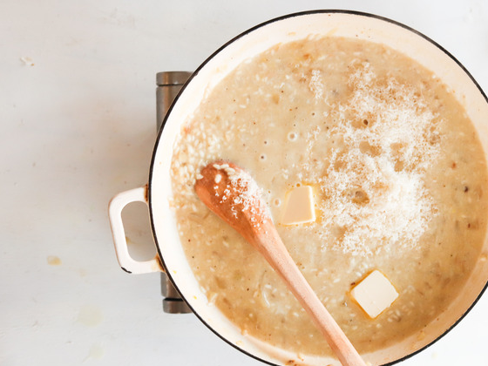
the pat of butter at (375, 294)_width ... 3.3 centimetres
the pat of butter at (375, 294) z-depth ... 63.2 centimetres
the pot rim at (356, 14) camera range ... 60.8 centimetres
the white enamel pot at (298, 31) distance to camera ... 63.5 centimetres
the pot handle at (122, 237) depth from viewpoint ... 59.5 centimetres
